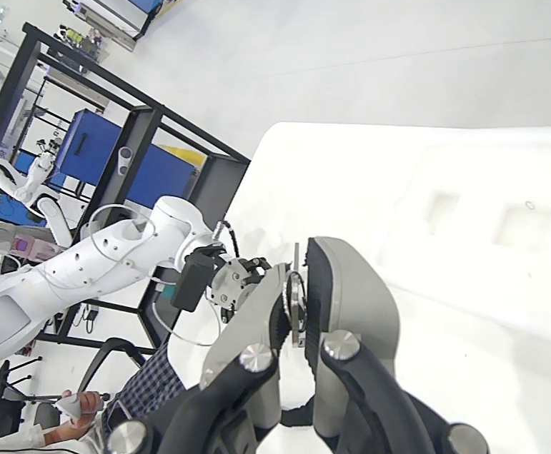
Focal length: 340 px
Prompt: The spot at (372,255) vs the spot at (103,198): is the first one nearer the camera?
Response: yes

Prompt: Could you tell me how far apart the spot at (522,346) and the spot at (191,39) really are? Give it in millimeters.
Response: approximately 4293 millimeters

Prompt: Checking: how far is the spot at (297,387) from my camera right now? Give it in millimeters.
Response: approximately 489 millimeters

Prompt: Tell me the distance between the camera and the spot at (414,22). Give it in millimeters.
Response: approximately 1477 millimeters

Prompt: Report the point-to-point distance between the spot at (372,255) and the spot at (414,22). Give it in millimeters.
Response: approximately 1472 millimeters

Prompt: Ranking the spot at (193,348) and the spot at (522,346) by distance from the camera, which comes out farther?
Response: the spot at (193,348)

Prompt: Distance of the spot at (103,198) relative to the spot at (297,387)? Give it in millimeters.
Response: approximately 1019 millimeters

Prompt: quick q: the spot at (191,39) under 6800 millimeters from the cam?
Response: yes

